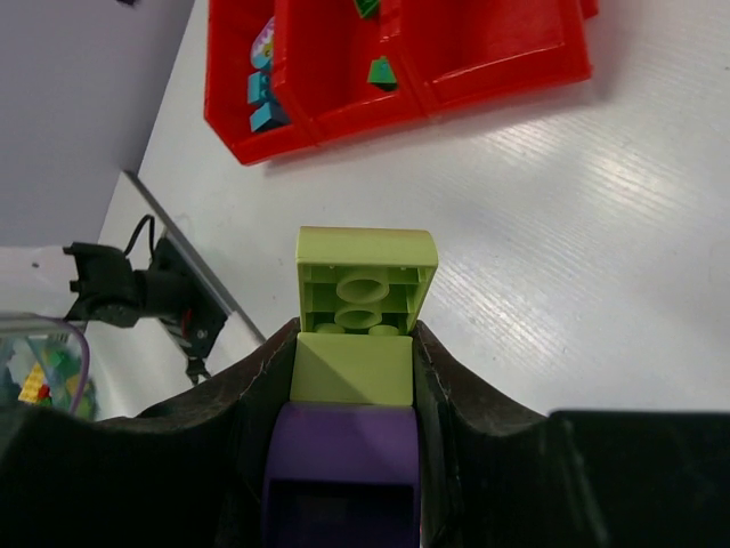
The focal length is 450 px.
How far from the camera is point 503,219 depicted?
33.7 cm

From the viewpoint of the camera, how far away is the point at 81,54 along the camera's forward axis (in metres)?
0.629

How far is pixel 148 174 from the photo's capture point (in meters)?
0.710

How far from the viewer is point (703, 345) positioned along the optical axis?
0.257 m

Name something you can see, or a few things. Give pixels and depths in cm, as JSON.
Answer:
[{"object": "purple brick", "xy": [341, 457], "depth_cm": 9.4}, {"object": "yellow-green brick", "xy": [365, 285], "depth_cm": 11.5}]

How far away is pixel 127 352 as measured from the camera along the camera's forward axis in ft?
2.398

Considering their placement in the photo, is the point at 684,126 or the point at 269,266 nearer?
the point at 684,126

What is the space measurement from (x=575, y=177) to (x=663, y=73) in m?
0.078

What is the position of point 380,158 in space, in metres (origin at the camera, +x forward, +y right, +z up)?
(0.414, 0.006, 0.105)

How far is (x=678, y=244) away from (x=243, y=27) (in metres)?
0.462

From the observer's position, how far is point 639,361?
0.908ft

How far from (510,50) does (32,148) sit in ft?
2.261

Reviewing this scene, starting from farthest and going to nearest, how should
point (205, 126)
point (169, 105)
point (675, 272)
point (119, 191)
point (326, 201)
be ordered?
point (119, 191)
point (169, 105)
point (205, 126)
point (326, 201)
point (675, 272)

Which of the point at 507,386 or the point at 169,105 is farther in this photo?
the point at 169,105

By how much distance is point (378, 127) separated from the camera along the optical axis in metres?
0.381

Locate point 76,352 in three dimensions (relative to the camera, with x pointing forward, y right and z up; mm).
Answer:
(797, -534, -145)

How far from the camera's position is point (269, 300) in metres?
0.506

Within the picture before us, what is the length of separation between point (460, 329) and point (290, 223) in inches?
9.03
